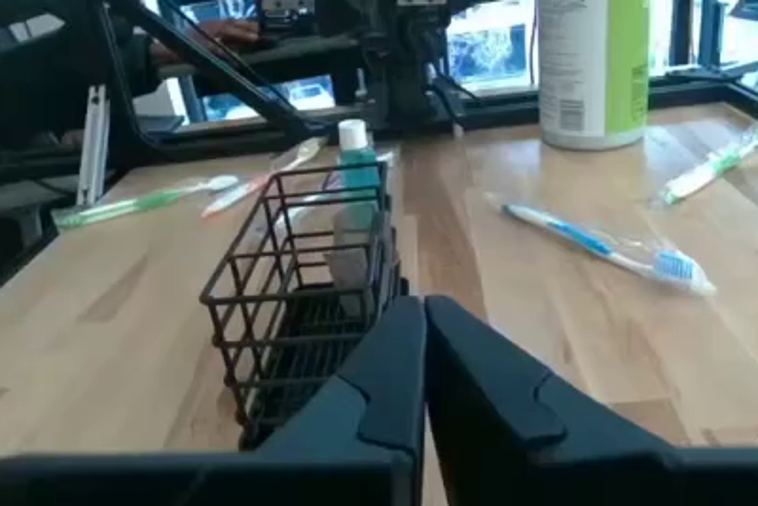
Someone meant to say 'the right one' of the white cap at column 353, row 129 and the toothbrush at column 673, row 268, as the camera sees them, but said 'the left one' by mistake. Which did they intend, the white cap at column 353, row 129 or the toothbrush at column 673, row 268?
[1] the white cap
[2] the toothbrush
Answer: 2
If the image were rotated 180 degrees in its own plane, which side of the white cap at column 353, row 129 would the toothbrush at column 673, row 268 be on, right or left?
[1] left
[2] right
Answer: 1
